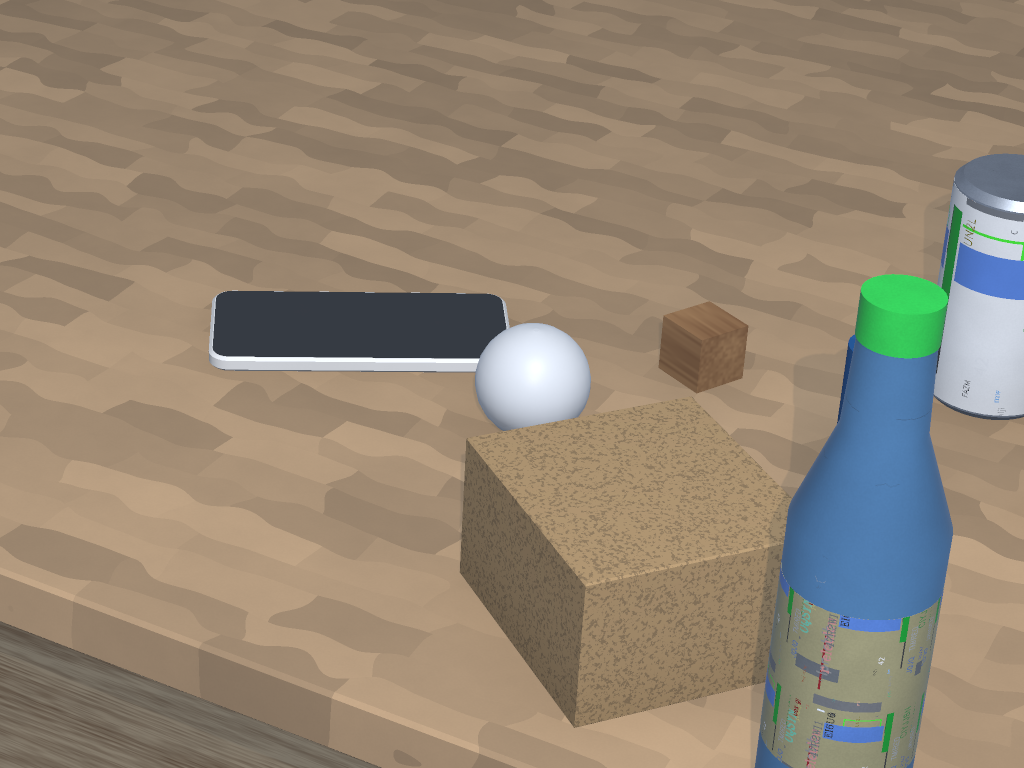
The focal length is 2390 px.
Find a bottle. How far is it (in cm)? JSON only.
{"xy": [864, 554], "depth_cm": 84.3}
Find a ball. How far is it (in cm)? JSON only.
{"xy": [532, 377], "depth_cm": 113.9}
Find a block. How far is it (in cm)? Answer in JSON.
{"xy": [703, 347], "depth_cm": 121.1}
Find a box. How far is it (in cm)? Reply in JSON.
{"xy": [626, 555], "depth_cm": 96.1}
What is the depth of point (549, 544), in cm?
96.9
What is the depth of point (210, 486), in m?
1.123
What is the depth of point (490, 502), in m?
1.021
